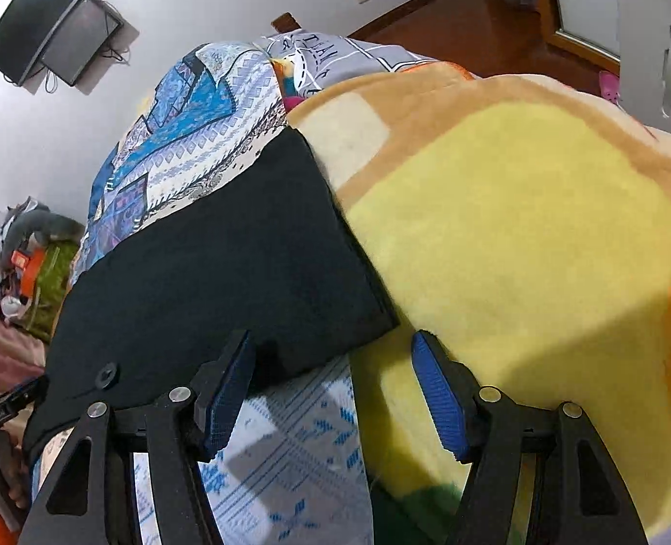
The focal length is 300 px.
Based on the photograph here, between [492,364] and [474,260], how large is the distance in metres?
0.04

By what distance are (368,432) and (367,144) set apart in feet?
0.50

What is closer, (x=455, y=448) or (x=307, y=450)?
(x=455, y=448)

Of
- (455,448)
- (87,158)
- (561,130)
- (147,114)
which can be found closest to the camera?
(455,448)

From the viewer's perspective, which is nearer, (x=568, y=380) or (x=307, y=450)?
(x=568, y=380)

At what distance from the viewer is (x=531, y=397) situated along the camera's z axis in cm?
7.5

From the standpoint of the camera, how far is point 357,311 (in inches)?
4.54

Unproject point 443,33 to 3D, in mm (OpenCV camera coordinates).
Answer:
(536, -1162, 1050)

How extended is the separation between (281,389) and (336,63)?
0.34 metres

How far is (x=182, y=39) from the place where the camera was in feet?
3.20

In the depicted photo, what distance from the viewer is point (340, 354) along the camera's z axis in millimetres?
111

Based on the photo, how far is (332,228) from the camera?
0.14 meters

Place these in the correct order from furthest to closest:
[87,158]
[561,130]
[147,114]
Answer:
[87,158], [147,114], [561,130]

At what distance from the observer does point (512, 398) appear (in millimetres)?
78

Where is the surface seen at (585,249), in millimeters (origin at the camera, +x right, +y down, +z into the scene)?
(85, -7, 76)

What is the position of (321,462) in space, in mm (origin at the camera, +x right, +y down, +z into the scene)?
(-5, 71, 95)

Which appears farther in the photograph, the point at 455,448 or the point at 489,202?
the point at 489,202

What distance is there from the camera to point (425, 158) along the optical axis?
12.6 centimetres

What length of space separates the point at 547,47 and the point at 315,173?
129.7 cm

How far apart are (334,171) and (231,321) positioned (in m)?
0.10

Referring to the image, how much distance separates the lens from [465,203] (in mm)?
106

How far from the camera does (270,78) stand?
0.30m

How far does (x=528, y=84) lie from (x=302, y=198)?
0.14 metres
